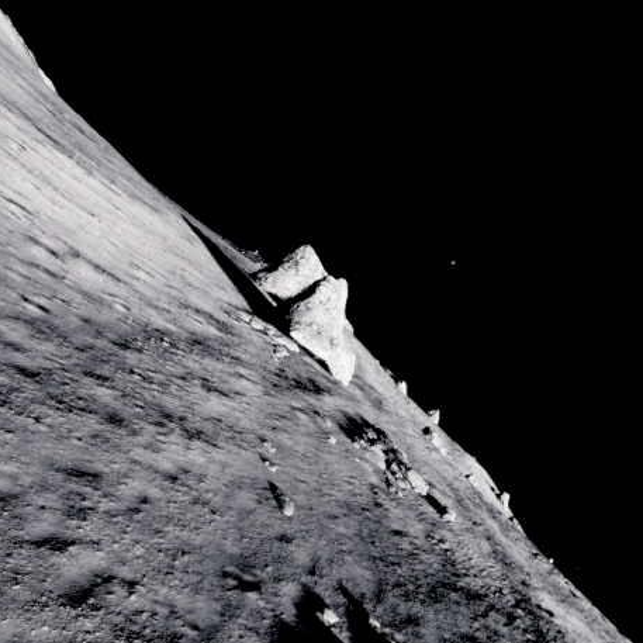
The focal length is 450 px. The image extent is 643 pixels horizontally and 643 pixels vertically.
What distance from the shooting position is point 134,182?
36.3 meters

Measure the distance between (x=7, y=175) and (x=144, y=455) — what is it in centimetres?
1540

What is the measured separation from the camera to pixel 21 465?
848cm

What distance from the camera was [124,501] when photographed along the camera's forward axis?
9.41 m

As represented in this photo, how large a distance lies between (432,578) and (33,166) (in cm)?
2493

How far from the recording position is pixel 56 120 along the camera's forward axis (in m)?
31.8

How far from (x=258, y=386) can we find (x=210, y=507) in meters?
9.43

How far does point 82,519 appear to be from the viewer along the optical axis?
8303mm

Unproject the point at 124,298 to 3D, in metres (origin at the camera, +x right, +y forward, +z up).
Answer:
(-7.90, 18.35, 0.90)

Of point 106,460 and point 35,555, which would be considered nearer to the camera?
point 35,555

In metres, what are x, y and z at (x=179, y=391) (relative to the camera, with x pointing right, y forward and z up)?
(-4.72, 15.19, -2.35)

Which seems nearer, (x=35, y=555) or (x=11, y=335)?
(x=35, y=555)

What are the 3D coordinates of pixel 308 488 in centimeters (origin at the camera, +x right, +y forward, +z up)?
(-41, 1525, -564)

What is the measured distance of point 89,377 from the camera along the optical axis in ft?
40.8

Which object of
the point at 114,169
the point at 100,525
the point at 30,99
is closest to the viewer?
the point at 100,525

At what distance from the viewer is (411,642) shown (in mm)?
11385

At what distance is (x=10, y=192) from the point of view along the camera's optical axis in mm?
18508

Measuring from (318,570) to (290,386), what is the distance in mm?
12182

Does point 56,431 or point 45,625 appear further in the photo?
point 56,431

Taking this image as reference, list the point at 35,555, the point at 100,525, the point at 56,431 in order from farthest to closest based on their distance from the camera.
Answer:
the point at 56,431
the point at 100,525
the point at 35,555

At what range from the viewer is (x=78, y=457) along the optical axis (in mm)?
9614

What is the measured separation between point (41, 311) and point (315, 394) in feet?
47.6

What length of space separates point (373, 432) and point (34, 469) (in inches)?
711
